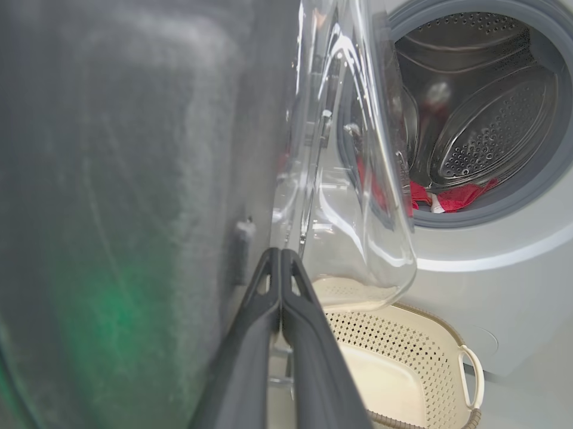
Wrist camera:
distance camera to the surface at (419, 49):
427mm
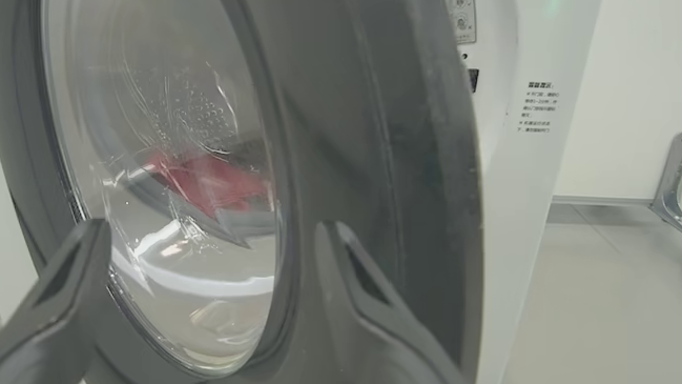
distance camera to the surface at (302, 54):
124mm
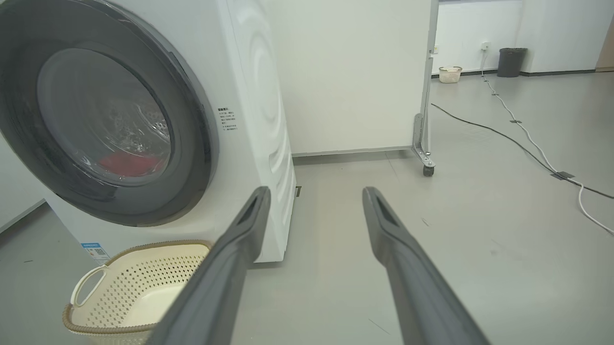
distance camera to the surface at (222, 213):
572mm
